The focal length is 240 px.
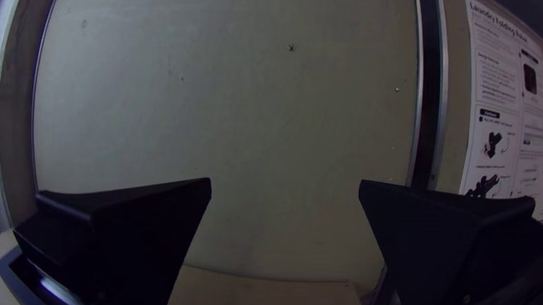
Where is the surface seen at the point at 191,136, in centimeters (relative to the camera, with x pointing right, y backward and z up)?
(-21.6, -61.4, 4.1)

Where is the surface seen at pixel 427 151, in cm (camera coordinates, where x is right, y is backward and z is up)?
(44.8, -57.7, -1.0)

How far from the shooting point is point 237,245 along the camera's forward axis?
0.650 metres

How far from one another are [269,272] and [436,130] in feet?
2.145

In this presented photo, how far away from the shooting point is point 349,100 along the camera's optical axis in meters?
0.577

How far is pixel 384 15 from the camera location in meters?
0.536

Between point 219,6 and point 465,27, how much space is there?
2.603 feet

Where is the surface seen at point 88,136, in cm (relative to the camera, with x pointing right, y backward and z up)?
(-63.8, -63.7, 3.4)

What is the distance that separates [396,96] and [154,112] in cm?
68.2

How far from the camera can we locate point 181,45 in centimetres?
58.2

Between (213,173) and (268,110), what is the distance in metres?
0.224

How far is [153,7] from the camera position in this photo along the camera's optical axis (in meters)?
0.569

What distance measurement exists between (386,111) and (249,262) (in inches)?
22.97

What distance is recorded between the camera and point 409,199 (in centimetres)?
6.7

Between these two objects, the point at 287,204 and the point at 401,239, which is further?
the point at 287,204

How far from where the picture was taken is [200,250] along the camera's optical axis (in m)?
0.661

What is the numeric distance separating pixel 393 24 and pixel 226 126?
55.7 centimetres

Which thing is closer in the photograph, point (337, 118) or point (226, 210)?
point (337, 118)

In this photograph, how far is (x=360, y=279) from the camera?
65.0cm

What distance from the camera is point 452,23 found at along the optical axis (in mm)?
497
